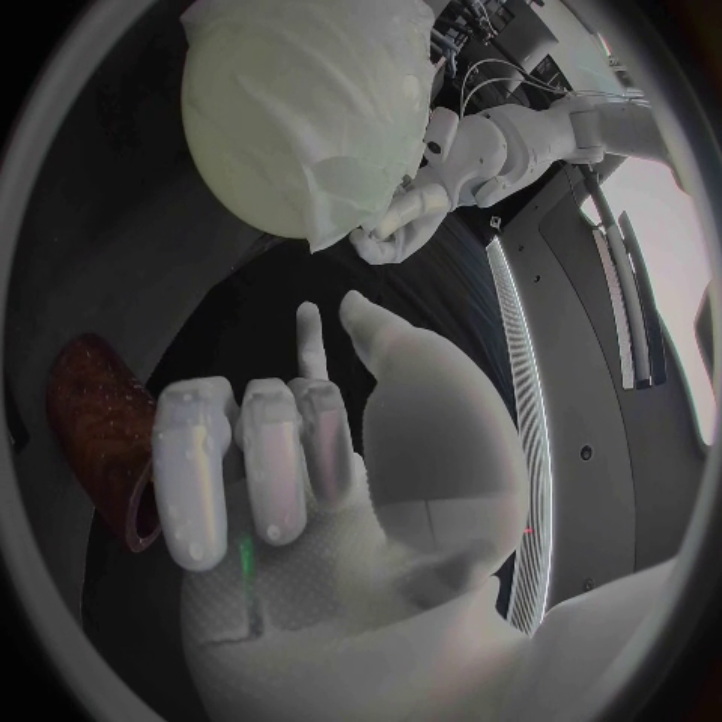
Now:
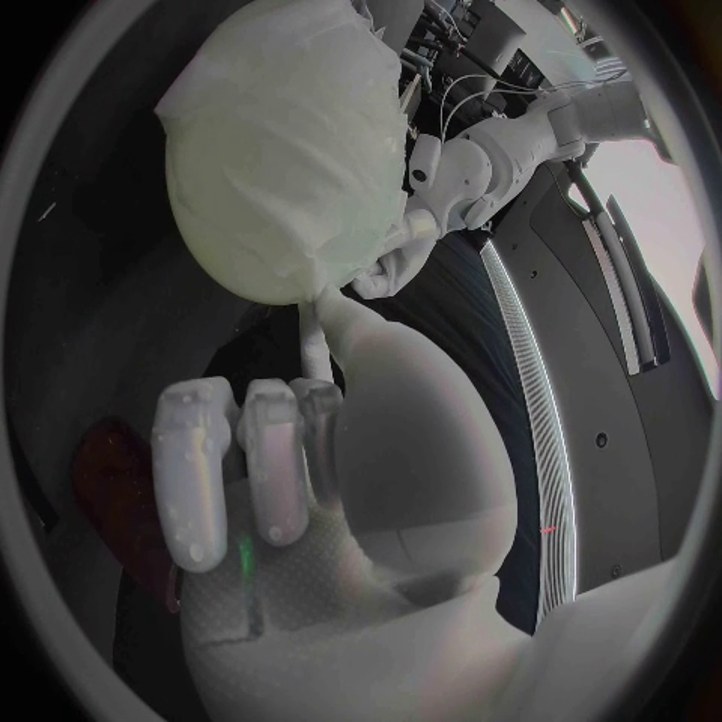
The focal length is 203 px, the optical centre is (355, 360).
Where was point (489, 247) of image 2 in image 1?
[495, 244]
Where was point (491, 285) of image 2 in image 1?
[493, 282]
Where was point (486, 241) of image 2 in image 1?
[493, 238]
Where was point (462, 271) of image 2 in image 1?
[466, 263]
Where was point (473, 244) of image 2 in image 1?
[479, 238]
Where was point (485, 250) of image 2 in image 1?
[491, 246]
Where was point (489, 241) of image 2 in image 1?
[496, 238]
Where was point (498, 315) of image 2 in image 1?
[498, 312]
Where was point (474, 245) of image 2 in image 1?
[481, 240]
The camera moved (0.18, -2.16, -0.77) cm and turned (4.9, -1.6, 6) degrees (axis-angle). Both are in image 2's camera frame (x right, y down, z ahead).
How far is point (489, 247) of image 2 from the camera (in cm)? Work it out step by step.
In image 1: (495, 244)
Lens distortion: too large to triangulate
Estimated depth ≈ 206.3 cm
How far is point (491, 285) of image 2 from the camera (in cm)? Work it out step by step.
In image 1: (493, 282)
Lens distortion: too large to triangulate
Estimated depth ≈ 185.4 cm
